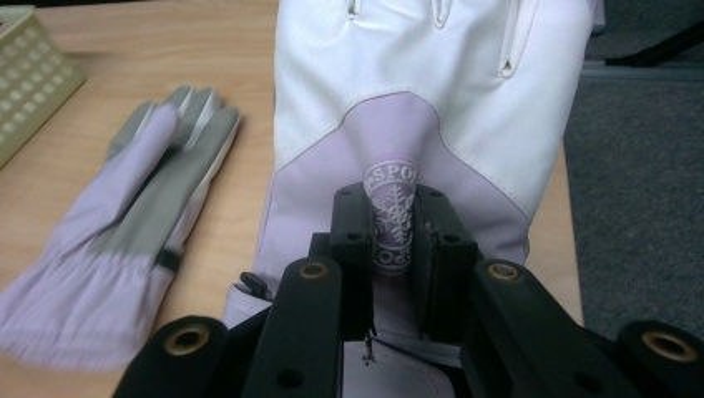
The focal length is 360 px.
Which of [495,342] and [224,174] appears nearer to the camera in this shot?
[495,342]

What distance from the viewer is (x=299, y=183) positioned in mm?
106

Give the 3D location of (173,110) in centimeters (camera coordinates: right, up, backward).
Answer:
(-13.5, 6.7, -27.3)

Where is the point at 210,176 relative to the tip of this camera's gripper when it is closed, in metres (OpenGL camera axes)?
(-0.121, 0.024, -0.174)

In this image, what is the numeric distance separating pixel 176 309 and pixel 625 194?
3.303ft

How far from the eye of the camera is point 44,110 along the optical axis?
392mm

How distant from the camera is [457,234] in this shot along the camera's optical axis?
0.075 metres

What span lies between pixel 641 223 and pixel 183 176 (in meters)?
0.974

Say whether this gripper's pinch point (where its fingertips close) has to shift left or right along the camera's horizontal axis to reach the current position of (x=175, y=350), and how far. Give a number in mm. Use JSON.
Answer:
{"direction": "left", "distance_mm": 35}

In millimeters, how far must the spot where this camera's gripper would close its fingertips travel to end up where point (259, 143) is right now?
231

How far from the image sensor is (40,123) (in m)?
0.391

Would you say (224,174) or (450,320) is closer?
(450,320)

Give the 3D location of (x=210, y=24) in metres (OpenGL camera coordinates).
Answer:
(-0.181, 0.223, -0.459)

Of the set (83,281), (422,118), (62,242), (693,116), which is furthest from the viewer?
(693,116)

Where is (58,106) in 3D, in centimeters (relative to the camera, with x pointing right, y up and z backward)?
(-33.2, 10.4, -40.6)

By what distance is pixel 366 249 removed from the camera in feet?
0.241

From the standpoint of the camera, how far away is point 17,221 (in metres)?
0.318

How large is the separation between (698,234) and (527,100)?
3.307 feet

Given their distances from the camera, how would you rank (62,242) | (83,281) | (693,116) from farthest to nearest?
1. (693,116)
2. (62,242)
3. (83,281)

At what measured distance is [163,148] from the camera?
0.894 ft

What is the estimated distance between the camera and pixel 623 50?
1.139m

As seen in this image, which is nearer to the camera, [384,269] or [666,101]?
[384,269]

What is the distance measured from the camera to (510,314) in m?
0.058

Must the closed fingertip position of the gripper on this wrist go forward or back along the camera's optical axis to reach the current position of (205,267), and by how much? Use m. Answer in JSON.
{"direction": "forward", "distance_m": 0.145}

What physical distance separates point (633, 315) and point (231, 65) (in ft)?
2.863

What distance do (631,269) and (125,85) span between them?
0.985 m

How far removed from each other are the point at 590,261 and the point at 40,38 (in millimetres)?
1007
